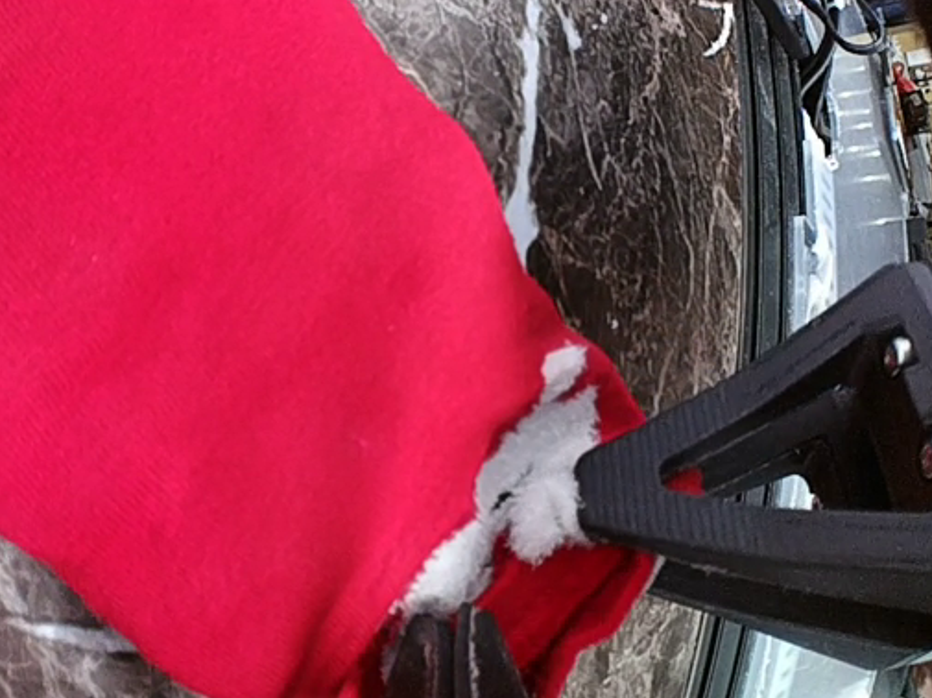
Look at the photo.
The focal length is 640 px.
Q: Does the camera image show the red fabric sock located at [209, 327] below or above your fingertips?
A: Above
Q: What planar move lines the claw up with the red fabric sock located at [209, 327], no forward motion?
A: Left by 2.9 cm, up by 5.2 cm
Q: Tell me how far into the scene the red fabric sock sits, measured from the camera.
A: 7.2 cm
